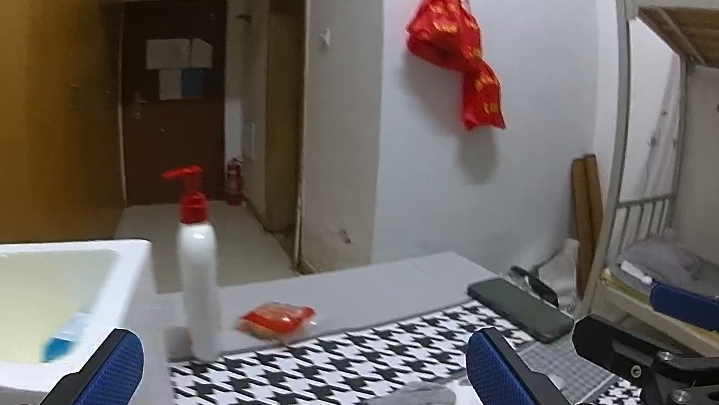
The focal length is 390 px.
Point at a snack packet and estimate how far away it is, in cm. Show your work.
Location: (277, 321)
Edge pixels: (239, 318), (308, 324)
Apparent size = √((308 − 239)² + (324 − 318)²) = 69 px
Actual size ≈ 8.2 cm
Distance from the camera = focal length × actual size / apparent size = 390 × 8.2 / 69 = 46.3 cm
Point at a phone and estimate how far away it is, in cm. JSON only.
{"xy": [520, 308], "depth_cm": 46.5}
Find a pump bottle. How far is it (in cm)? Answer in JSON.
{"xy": [199, 282], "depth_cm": 35.9}
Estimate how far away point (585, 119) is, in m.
1.824
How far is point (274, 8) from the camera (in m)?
2.588
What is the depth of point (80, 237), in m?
1.818
